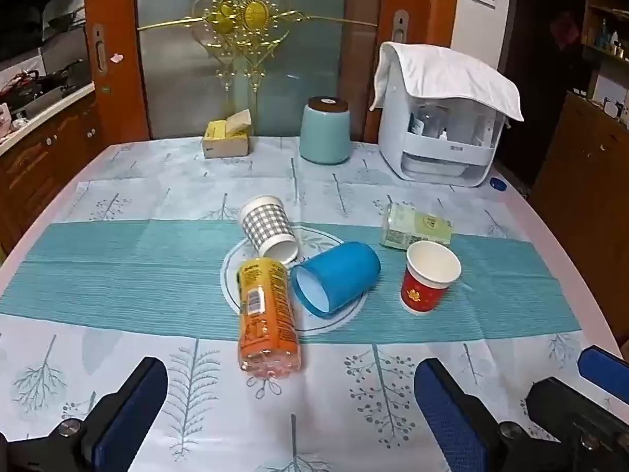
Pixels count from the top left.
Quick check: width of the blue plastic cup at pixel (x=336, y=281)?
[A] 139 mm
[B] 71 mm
B
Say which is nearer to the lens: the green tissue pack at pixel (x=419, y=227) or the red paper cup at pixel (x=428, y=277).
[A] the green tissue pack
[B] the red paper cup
B
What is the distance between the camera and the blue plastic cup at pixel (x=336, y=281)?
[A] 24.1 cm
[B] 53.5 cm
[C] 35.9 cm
C
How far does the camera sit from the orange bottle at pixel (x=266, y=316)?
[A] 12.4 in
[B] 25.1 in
A
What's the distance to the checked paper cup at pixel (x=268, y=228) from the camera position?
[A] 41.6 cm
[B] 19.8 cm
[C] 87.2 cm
A
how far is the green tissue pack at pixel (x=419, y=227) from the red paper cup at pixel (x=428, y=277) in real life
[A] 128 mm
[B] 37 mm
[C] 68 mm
A
